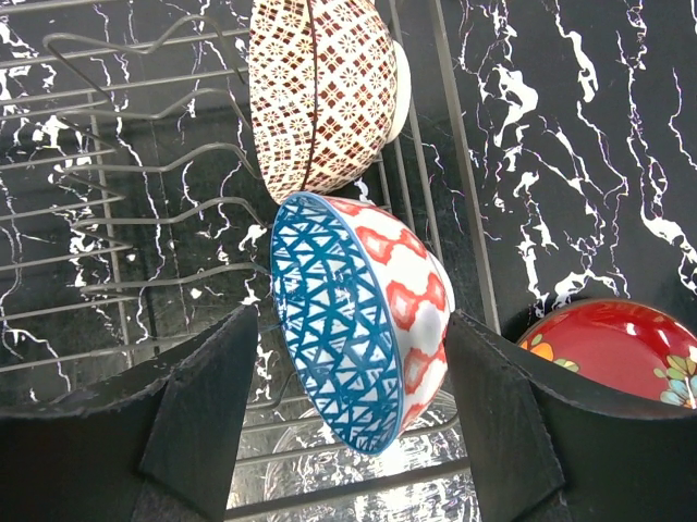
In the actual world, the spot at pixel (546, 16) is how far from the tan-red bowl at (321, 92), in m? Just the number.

0.237

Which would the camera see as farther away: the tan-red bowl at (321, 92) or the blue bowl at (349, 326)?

blue bowl

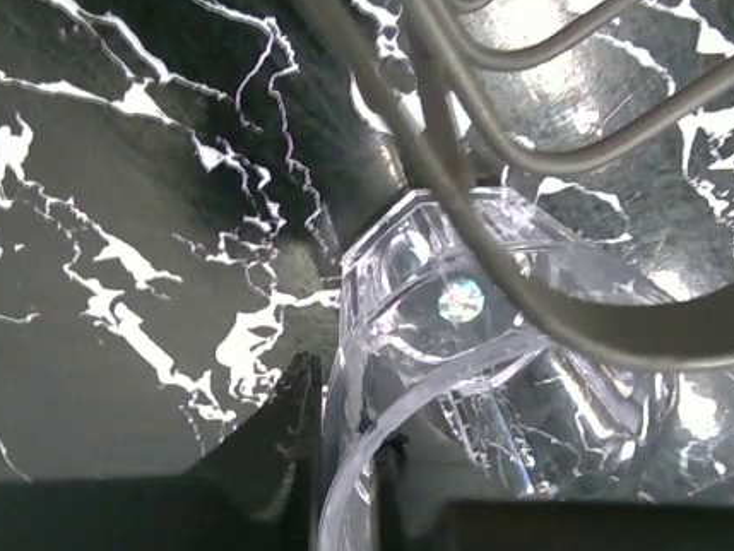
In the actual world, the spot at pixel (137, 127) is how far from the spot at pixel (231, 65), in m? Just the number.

0.027

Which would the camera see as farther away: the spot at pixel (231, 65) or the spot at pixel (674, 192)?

spot at pixel (674, 192)

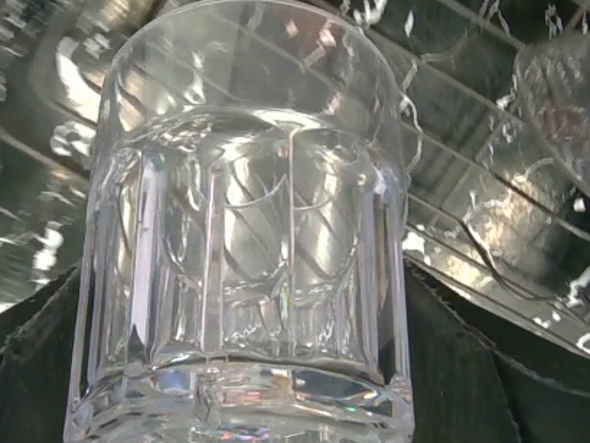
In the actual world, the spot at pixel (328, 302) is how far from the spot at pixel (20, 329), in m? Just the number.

0.052

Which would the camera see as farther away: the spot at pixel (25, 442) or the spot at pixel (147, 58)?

spot at pixel (147, 58)

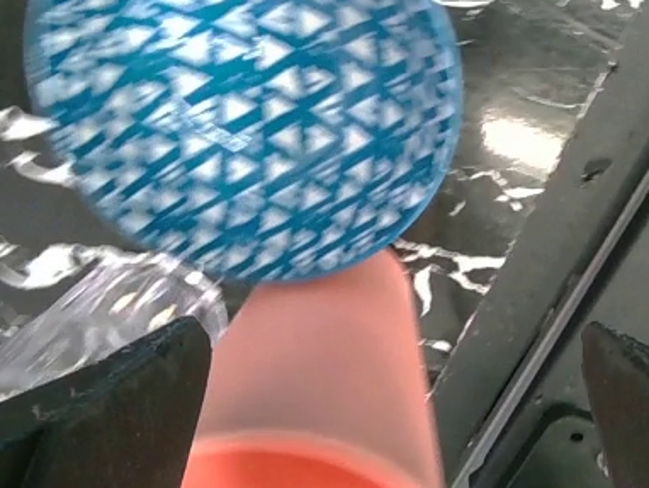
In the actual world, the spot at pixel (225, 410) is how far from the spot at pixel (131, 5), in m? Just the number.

0.123

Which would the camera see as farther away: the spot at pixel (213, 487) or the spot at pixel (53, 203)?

spot at pixel (53, 203)

